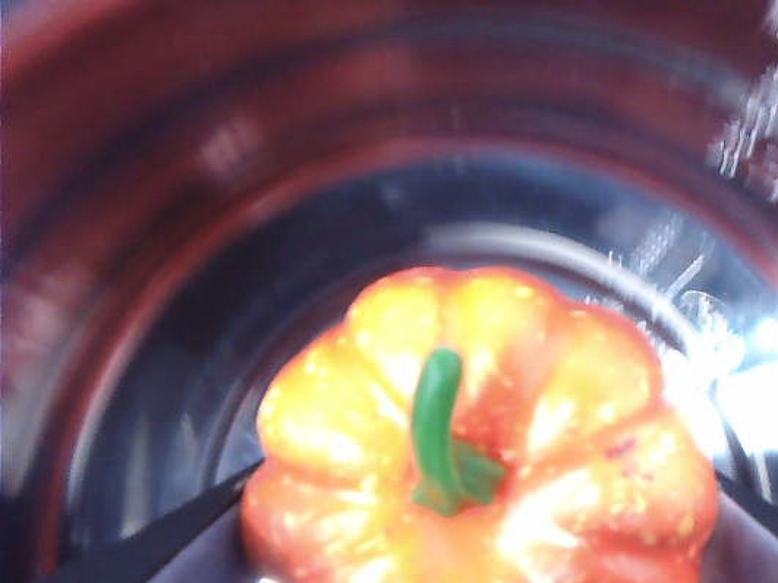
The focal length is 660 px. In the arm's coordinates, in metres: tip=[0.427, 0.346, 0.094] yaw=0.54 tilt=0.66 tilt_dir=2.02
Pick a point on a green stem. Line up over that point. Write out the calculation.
Green stem: at (441, 441)
Where the gripper would land: (480, 476)
Gap right in the picture ≈ -0.009 m
Gap up in the picture ≈ -0.001 m
Picture right, in the arm's axes = (cos(yaw), sin(yaw)) = (cos(0.54), sin(0.54)) = (0.858, 0.514)
Picture up, in the arm's axes = (-sin(yaw), cos(yaw)) = (-0.514, 0.858)
Move = gap right · picture right + gap up · picture up = -0.009 · (0.858, 0.514) + (-0.001) · (-0.514, 0.858) = (-0.007, -0.005) m
Target = tip + move = (0.427, 0.346) + (-0.007, -0.005) = (0.420, 0.341) m
Distance to move = √((-0.007)² + (-0.005)²) = 0.009 m
Lined up before moving (within 0.02 m)? 0.009 < 0.02, so yes
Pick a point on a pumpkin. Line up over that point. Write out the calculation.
Pumpkin: at (476, 550)
Where the gripper would land: (480, 476)
Gap right in the picture ≈ -0.003 m
Gap up in the picture ≈ -0.015 m
Picture right, in the arm's axes = (cos(yaw), sin(yaw)) = (cos(0.54), sin(0.54)) = (0.858, 0.514)
Picture up, in the arm's axes = (-sin(yaw), cos(yaw)) = (-0.514, 0.858)
Move = gap right · picture right + gap up · picture up = -0.003 · (0.858, 0.514) + (-0.015) · (-0.514, 0.858) = (0.005, -0.014) m
Target = tip + move = (0.427, 0.346) + (0.005, -0.014) = (0.432, 0.332) m
Distance to move = √(0.005² + (-0.014)²) = 0.015 m
Lined up before moving (within 0.02 m)? 0.015 < 0.02, so yes
